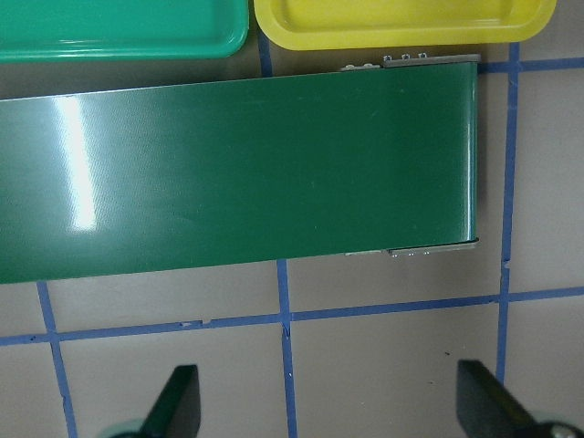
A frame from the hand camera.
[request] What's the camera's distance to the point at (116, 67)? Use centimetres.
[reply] approximately 39.0cm
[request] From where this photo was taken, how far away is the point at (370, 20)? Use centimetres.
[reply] approximately 39.1cm
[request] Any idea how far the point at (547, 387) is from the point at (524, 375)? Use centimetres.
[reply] approximately 3.4cm
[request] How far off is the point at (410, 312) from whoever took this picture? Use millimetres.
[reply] approximately 459mm
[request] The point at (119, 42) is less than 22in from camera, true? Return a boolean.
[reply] true
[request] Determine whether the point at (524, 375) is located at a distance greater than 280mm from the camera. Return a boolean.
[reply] true
